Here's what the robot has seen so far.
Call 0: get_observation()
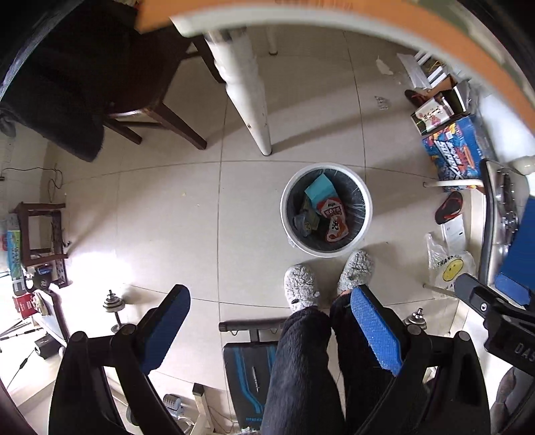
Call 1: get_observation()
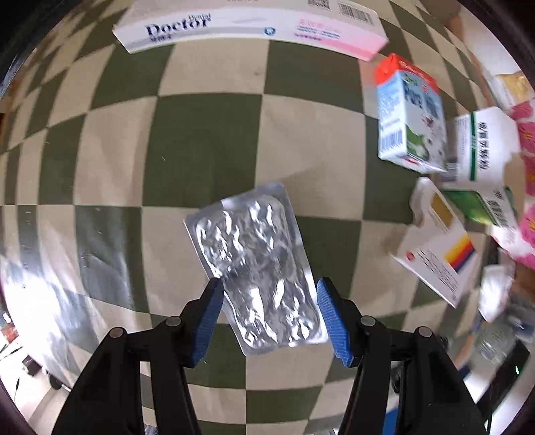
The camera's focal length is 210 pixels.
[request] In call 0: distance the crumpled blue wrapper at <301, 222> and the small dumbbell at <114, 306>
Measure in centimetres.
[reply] Roughly 102.9 centimetres.
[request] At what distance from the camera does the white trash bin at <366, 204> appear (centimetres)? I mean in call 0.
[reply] 52.1 centimetres.
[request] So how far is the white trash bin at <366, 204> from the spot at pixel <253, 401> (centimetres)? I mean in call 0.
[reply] I get 94.1 centimetres.
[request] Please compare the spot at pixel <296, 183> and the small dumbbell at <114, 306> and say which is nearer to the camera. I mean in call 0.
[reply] The spot at pixel <296, 183> sits closer.
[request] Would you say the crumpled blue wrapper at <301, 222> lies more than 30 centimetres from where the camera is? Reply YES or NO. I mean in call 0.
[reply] YES
